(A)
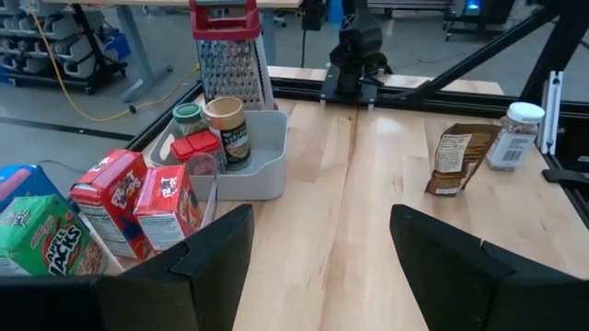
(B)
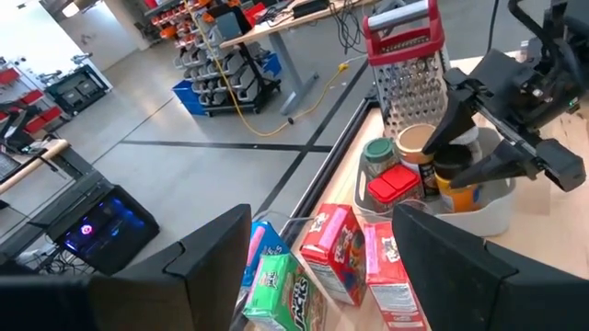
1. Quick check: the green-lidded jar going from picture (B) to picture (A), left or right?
left
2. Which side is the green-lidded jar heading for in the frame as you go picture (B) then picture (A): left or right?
left
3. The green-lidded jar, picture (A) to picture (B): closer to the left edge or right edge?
right edge
